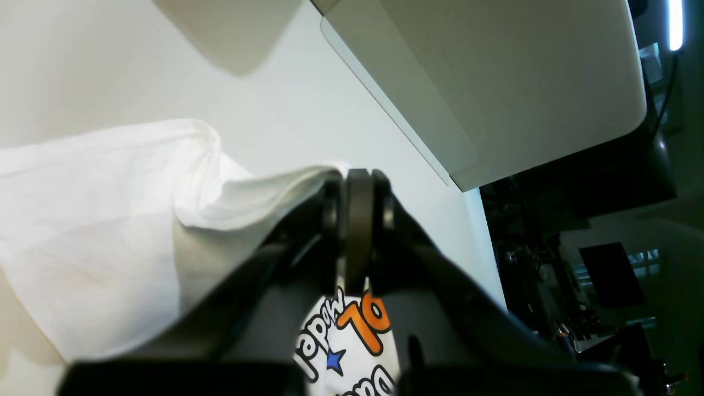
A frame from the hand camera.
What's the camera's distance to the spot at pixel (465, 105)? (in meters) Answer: Estimated at 0.656 metres.
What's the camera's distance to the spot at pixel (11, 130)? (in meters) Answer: Estimated at 0.175 metres.
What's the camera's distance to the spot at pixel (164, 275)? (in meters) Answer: Estimated at 0.189 metres.
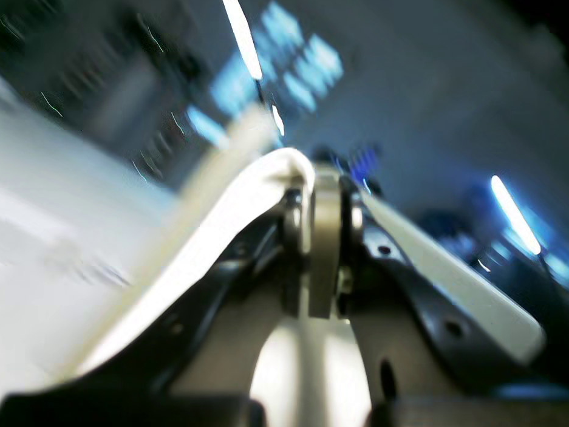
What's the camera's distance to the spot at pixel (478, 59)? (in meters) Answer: Estimated at 2.050 metres.
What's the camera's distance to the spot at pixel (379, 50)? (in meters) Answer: Estimated at 2.030 metres.
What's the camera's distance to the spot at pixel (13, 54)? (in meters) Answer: Estimated at 1.361 metres.
